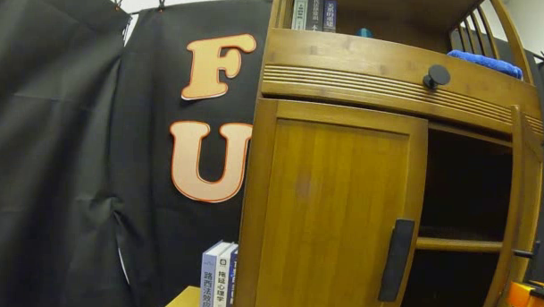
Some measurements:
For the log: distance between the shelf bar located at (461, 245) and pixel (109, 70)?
They're about 51.9 in apart.
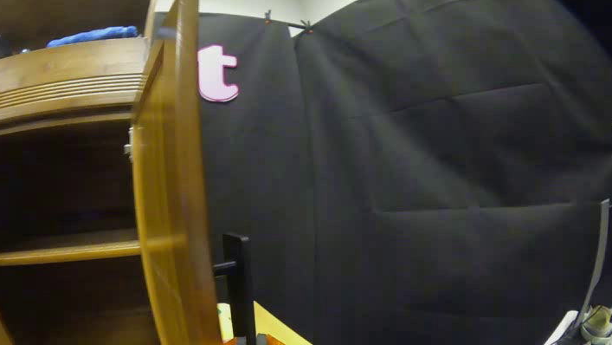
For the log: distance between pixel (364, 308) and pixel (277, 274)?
They're about 15.6 in apart.
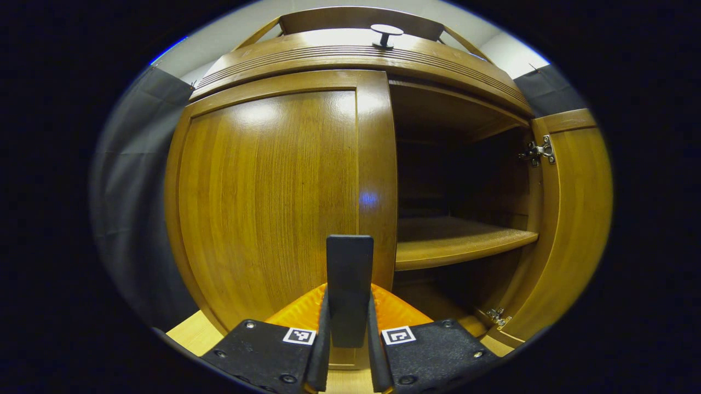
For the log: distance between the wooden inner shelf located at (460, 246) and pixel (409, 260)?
They're about 3.3 in apart.
